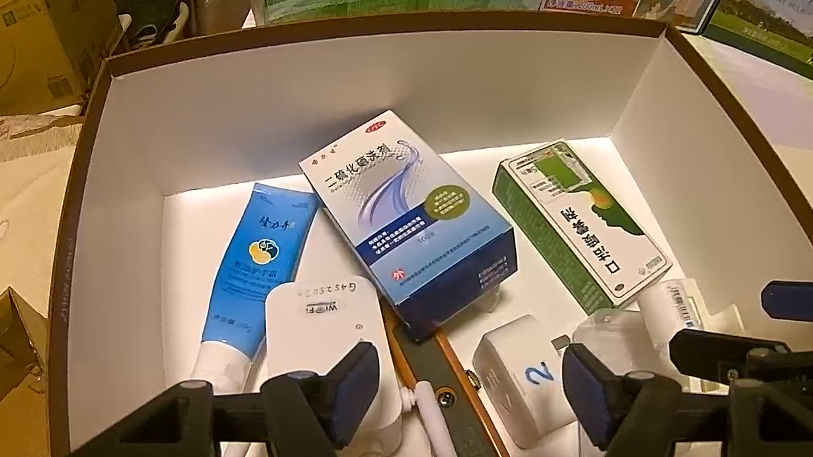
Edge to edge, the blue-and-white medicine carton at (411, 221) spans 2.5 in.
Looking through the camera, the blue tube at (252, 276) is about 10.0 in away.
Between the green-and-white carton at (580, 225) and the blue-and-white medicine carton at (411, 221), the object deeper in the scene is the green-and-white carton.
